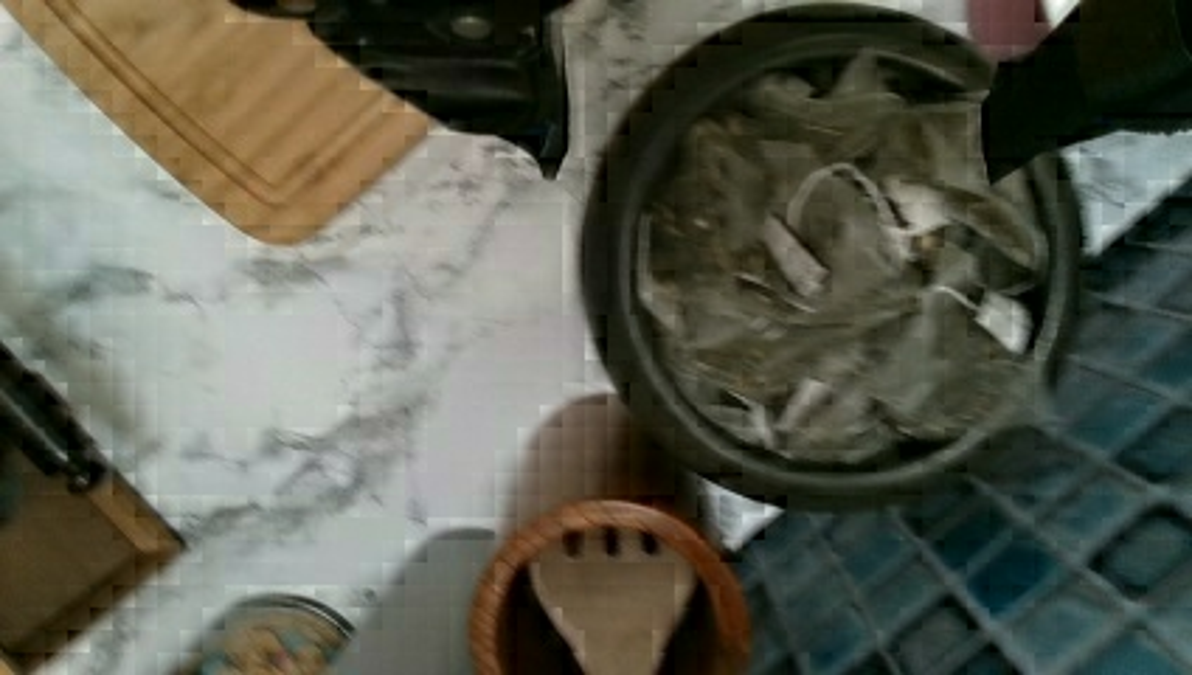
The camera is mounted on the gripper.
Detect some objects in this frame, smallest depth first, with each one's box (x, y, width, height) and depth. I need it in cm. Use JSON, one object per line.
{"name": "black round bowl", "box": [582, 3, 498, 506], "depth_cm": 25.5}
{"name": "terracotta utensil pot", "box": [469, 501, 279, 174], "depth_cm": 30.0}
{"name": "wooden slotted spatula", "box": [531, 529, 166, 146], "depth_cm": 32.1}
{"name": "wooden cutting board", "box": [0, 0, 430, 245], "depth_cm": 38.3}

